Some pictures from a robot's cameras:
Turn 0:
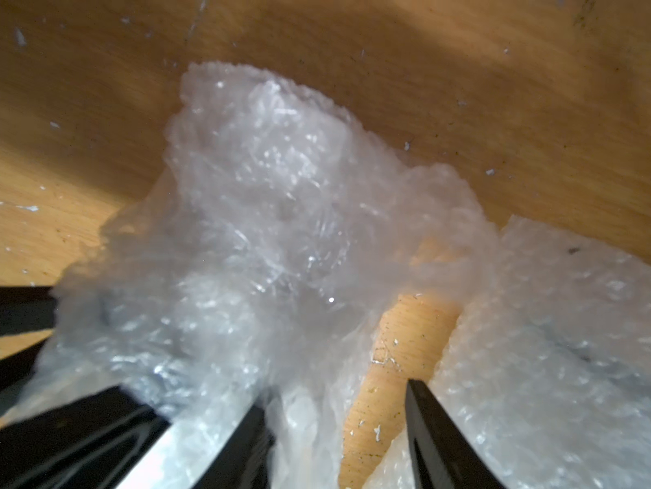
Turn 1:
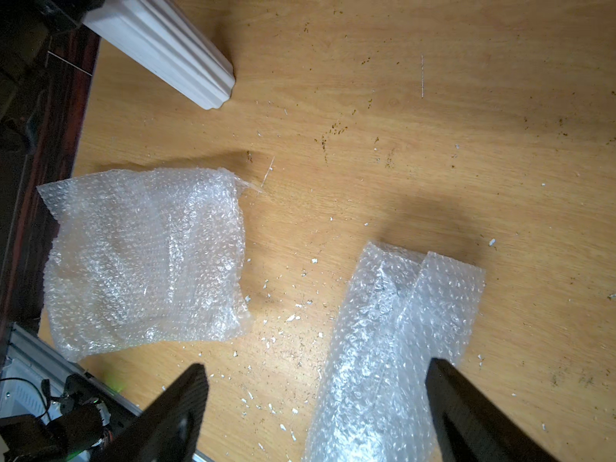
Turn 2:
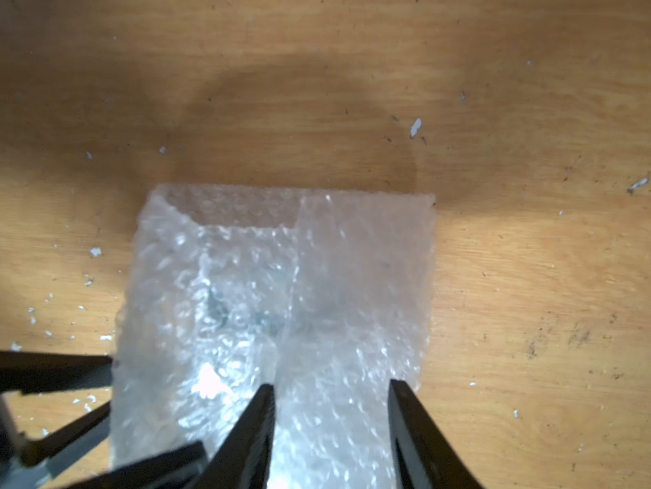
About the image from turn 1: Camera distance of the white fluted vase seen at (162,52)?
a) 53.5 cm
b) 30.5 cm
b)
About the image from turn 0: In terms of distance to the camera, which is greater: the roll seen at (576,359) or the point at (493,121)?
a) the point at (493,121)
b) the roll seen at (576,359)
a)
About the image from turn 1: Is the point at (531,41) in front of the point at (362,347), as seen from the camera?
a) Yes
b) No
b)
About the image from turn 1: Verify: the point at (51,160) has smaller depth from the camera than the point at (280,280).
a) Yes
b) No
b)
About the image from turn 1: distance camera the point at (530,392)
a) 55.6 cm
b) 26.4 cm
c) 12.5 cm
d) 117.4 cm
b)
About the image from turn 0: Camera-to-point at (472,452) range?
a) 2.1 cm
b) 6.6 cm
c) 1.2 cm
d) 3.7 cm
b)
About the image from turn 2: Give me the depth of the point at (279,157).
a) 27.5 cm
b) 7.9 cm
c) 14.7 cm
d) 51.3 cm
c)
